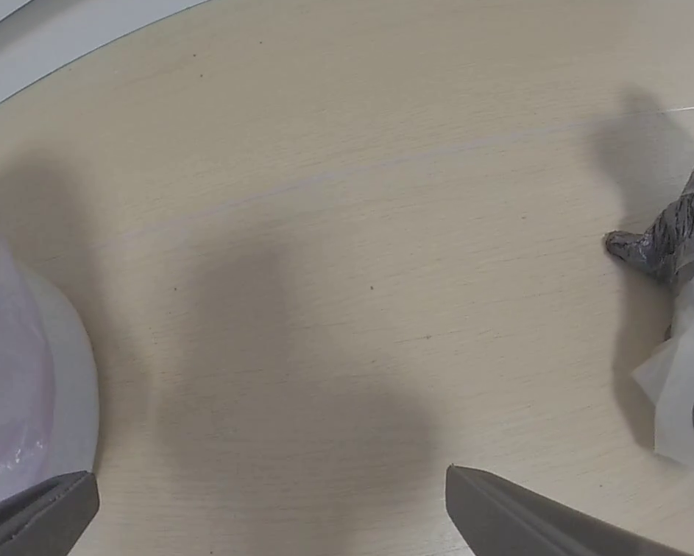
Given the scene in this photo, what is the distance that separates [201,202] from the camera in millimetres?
202

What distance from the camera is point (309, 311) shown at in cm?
17.1

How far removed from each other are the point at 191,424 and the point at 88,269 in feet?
0.381

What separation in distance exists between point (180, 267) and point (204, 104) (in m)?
0.126

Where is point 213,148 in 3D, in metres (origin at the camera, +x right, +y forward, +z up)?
(-0.080, 0.218, 0.081)

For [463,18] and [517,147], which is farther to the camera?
[463,18]

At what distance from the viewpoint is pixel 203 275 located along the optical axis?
0.182 meters

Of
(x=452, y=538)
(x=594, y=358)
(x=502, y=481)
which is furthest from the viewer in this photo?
(x=594, y=358)

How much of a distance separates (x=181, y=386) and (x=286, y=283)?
2.72 inches

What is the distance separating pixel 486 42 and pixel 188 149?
0.692ft

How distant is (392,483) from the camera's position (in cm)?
13.8

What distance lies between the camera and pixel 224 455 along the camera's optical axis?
0.146 m

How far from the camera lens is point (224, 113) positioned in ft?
0.753

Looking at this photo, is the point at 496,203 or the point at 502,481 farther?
the point at 496,203

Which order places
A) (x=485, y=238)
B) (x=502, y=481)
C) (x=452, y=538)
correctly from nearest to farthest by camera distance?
(x=502, y=481) < (x=452, y=538) < (x=485, y=238)

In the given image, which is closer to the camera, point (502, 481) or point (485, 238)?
point (502, 481)

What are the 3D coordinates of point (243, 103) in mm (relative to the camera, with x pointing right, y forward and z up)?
(-65, 231, 116)

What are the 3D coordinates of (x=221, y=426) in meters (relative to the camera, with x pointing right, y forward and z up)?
(-0.053, 0.152, -0.065)

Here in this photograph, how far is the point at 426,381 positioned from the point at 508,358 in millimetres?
36

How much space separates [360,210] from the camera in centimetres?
19.0

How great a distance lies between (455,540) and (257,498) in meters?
0.079

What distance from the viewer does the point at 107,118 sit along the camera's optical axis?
24.7 centimetres

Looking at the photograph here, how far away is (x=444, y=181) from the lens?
0.193 meters
